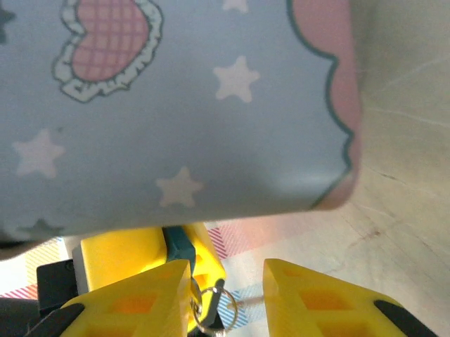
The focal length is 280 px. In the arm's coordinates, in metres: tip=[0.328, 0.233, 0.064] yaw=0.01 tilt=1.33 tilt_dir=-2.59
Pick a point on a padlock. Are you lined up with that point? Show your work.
Padlock: pixel (177, 241)
Where the gripper would land if it went straight down: (367, 229)
Offset right in the image ~ -0.017 m
Offset up in the image ~ -0.004 m
Image right, in the arm's axes = (cos(yaw), sin(yaw)) = (cos(0.01), sin(0.01)) = (1.000, 0.010)
Image up, in the arm's axes = (-sin(yaw), cos(yaw)) = (-0.010, 1.000)
Move = offset right * image right + offset up * image up = -0.017 * (1.000, 0.010) + (-0.004) * (-0.010, 1.000) = (-0.017, -0.004) m
Goal = tip + move = (0.328, 0.233) + (-0.017, -0.004) = (0.311, 0.229) m
Distance to move = sqrt((-0.017)**2 + (-0.004)**2) = 0.017 m
Lined up (within 0.02 m)? 0.017 < 0.02, so yes
